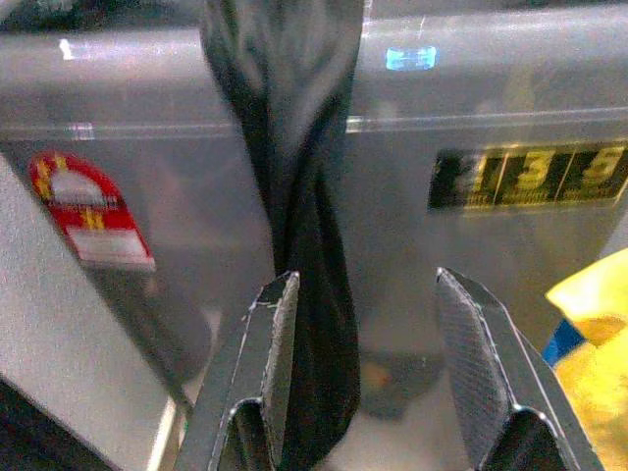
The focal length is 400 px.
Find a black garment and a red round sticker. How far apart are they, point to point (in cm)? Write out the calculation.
Black garment: pixel (282, 56), depth ~ 23.8 cm
Red round sticker: pixel (83, 200), depth ~ 32.5 cm
Difference across the image ~ 18.7 cm
Depth difference = 32.5 - 23.8 = 8.7 cm
Total distance = sqrt(difference across the image**2 + depth difference**2) = sqrt(18.7**2 + 8.7**2) = 20.6 cm
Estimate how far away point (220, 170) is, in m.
0.290
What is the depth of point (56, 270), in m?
0.526
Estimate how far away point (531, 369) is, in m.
0.070
